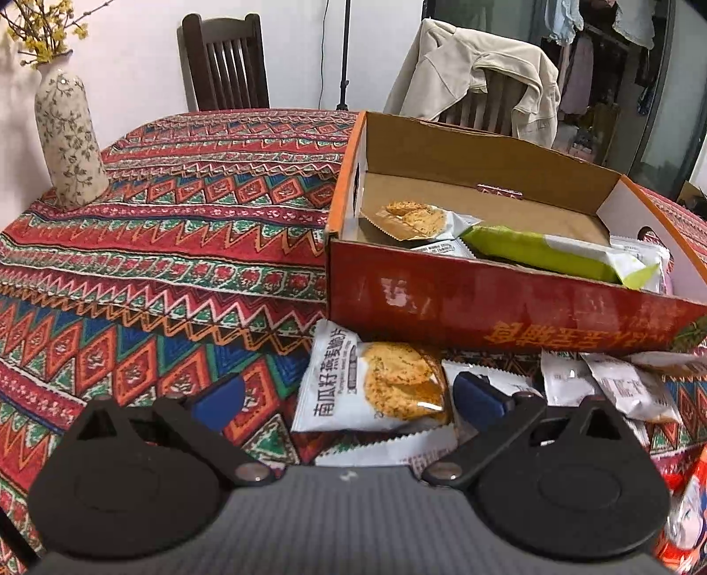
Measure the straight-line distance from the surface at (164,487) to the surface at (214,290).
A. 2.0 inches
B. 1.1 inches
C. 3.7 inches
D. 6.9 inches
D.
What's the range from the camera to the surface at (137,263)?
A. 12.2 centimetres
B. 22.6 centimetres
B.
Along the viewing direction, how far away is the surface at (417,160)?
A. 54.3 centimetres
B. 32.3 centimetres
B.
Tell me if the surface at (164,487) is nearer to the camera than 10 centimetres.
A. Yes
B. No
A.
